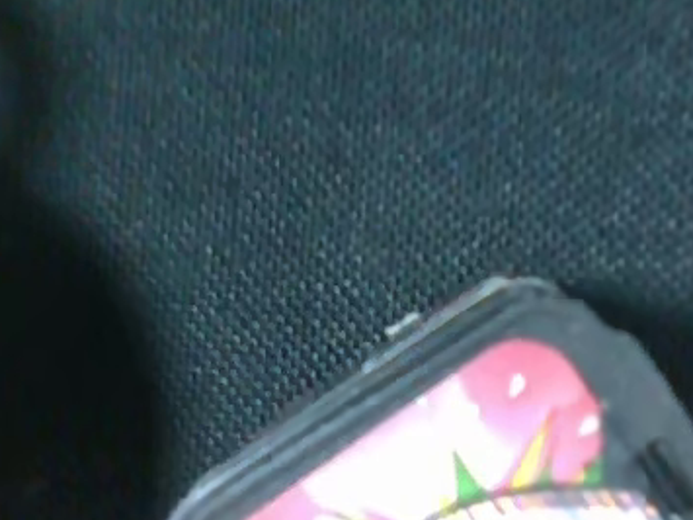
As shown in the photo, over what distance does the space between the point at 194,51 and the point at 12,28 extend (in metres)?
0.028

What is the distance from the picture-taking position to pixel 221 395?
182 millimetres

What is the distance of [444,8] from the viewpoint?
17.9cm

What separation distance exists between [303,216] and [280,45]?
1.04 inches

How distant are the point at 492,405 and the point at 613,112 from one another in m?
0.092

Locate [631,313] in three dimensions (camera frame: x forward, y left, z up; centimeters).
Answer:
(17.8, -4.3, -0.8)

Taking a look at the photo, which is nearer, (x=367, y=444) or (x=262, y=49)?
(x=367, y=444)

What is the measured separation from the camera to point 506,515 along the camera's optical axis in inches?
3.83

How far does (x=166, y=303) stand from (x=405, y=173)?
1.65 inches

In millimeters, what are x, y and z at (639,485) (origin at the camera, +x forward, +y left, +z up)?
(96, -24, -18)

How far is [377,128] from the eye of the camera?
0.592ft

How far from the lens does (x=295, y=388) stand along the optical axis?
18.1cm

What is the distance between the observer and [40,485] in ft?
0.606

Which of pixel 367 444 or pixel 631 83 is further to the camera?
pixel 631 83

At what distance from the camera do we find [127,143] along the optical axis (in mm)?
183

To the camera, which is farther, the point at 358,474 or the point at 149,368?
the point at 149,368

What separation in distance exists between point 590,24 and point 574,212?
29 millimetres

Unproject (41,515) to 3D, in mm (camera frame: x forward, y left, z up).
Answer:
(185, 47, -39)

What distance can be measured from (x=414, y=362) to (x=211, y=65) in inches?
3.75

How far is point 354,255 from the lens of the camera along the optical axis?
181 millimetres

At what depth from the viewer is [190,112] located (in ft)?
0.599
